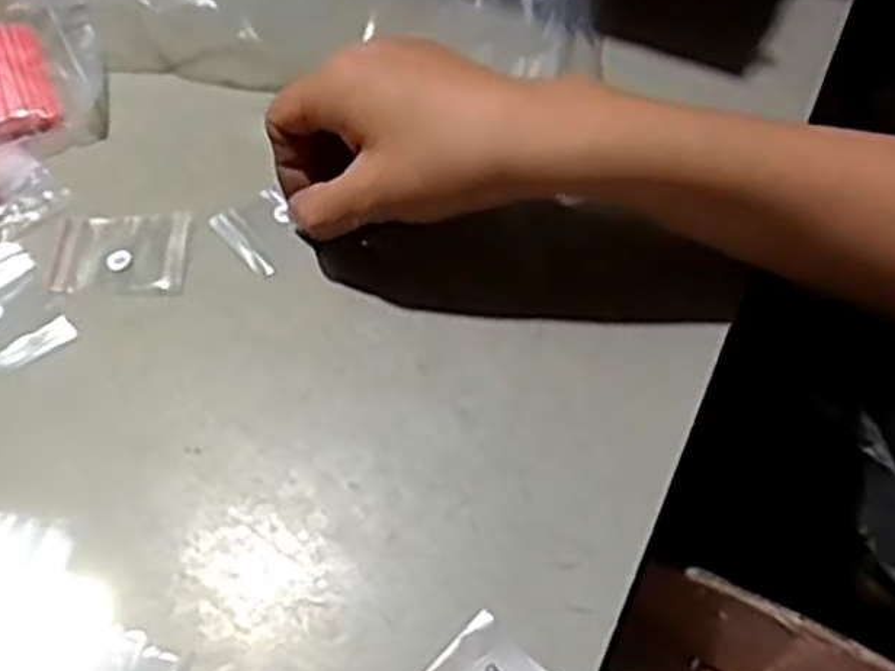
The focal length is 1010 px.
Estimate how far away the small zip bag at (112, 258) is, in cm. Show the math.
Edges: (55, 252), (188, 254)
True size ≈ 5.8 cm
Size in pixels = √((188 - 55)² + (254 - 252)²) = 133 px
Distance from the camera = focal length × true size / size in pixels = 1010 × 5.8 / 133 = 44.0 cm
